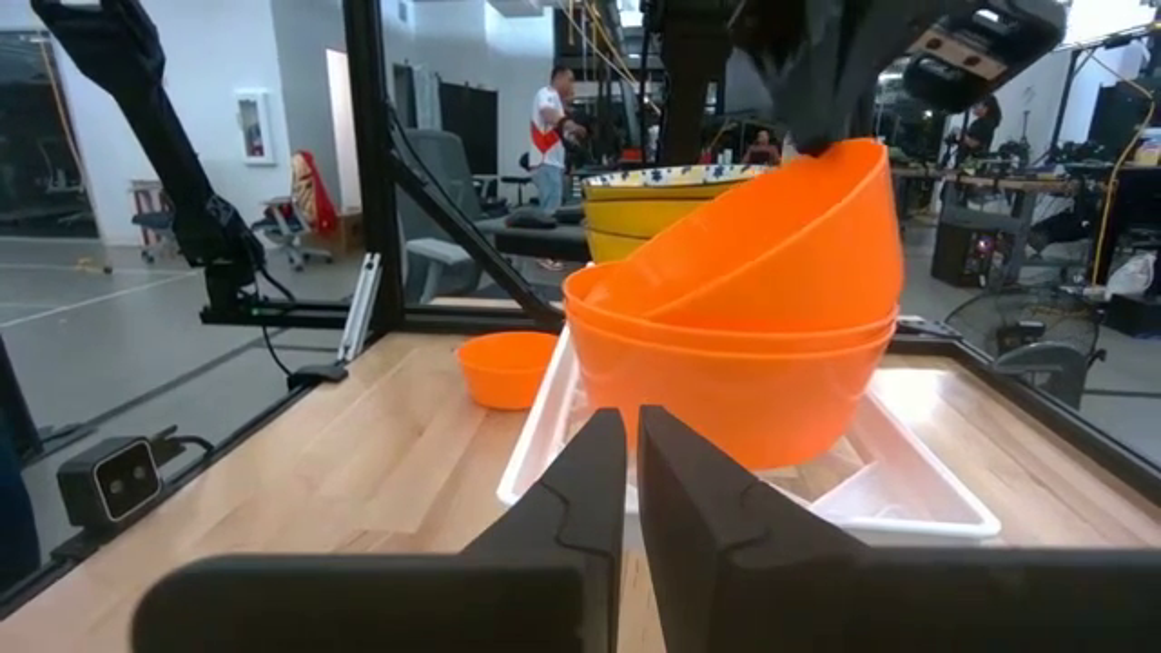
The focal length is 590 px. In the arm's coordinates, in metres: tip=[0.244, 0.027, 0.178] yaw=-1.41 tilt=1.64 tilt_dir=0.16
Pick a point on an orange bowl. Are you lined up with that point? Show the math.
Orange bowl: pixel (699, 338)
Spot straight below the gripper: below the picture
Offset right in the picture: about 0.023 m
Offset up in the picture: about 0.055 m
Picture right, in the arm's axes = (cos(yaw), sin(yaw)) = (cos(-1.41), sin(-1.41)) = (0.160, -0.987)
Picture up, in the arm's axes = (-sin(yaw), cos(yaw)) = (0.987, 0.160)
Move = offset right * picture right + offset up * picture up = 0.023 * (0.160, -0.987) + 0.055 * (0.987, 0.160) = (0.058, -0.014) m
New position = tip + move = (0.244, 0.027) + (0.058, -0.014) = (0.302, 0.013) m
Distance to move = sqrt(0.058^2 + (-0.014)^2) = 0.060 m
Lined up (within 0.02 m)? 0.060 >= 0.02, so no
